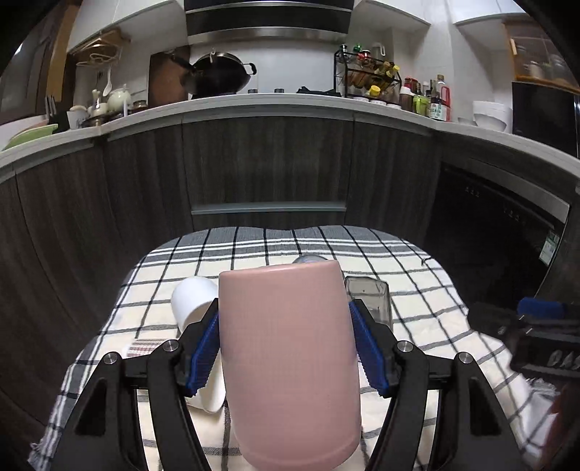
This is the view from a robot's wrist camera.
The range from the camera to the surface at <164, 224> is 79.7 centimetres.
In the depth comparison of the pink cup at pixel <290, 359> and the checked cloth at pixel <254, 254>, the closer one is the pink cup.
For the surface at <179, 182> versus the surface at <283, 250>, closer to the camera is the surface at <283, 250>.
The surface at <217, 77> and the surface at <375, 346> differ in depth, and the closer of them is the surface at <375, 346>.
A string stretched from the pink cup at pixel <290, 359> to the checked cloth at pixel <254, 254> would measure 34.0 centimetres.
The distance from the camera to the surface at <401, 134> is 69.3 centimetres.
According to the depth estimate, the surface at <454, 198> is 67.1 centimetres from the camera.
